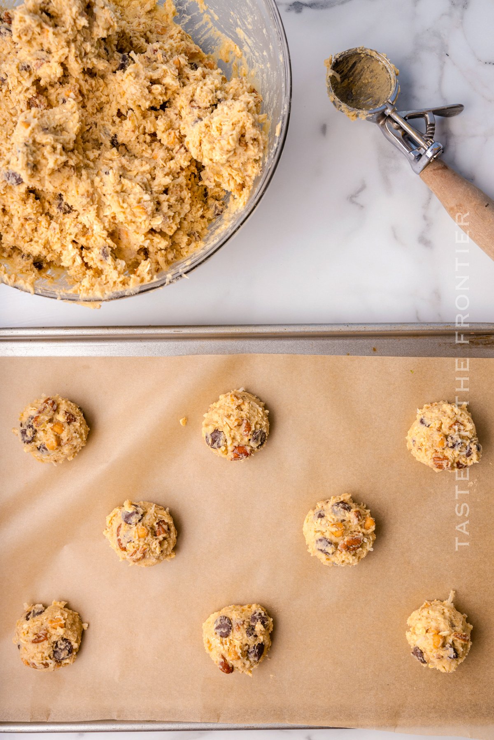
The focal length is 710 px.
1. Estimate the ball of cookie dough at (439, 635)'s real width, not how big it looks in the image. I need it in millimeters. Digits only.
42
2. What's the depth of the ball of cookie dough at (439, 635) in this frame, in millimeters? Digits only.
404
